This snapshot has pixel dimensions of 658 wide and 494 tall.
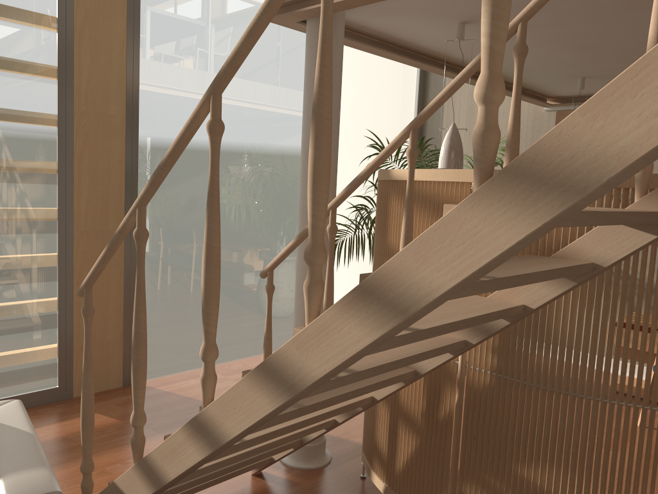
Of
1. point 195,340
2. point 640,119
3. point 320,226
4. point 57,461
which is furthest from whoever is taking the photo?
point 195,340

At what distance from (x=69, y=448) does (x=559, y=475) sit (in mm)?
2603

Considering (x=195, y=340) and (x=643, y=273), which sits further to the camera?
(x=195, y=340)

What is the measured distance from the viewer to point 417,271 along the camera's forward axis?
43.1 inches

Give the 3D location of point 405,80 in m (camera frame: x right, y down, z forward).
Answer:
(0.83, -1.82, 6.22)

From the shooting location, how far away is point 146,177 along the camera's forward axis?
419 centimetres

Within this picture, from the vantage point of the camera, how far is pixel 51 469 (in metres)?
1.89

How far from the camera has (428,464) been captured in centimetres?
246

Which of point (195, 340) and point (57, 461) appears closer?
point (57, 461)

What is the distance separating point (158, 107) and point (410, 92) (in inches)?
122

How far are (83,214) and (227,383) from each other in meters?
1.64

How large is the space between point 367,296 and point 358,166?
475 centimetres

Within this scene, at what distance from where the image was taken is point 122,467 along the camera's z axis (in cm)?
305

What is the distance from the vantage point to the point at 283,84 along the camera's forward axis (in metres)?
5.01

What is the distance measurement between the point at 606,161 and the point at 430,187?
158cm

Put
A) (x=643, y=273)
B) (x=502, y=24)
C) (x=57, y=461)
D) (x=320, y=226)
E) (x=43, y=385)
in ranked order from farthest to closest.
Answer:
(x=43, y=385) → (x=57, y=461) → (x=643, y=273) → (x=320, y=226) → (x=502, y=24)

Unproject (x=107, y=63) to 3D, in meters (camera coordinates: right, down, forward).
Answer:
(-1.51, -1.25, 3.88)

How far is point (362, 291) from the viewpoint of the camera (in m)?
1.19

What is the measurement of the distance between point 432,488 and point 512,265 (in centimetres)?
131

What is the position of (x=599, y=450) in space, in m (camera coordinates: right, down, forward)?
(0.94, 0.71, 1.99)

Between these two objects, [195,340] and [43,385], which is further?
[195,340]

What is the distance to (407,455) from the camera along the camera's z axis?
2.57m

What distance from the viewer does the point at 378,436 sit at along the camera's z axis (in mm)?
2791
